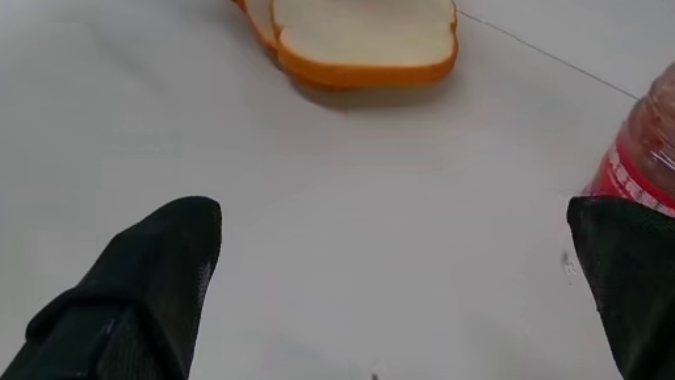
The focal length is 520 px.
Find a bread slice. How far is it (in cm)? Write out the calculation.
Pixel: (364, 11)
Edges: (272, 13), (455, 8)
Size in pixels = sqrt((455 - 272)^2 + (13 - 8)^2) = 183 px
Actual size: about 11.4 cm
Distance = focal length * actual size / size in pixels = 520 * 11.4 / 183 = 32.4 cm
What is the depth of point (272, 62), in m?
0.317
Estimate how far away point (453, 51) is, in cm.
29.5
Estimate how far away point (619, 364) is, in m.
0.084
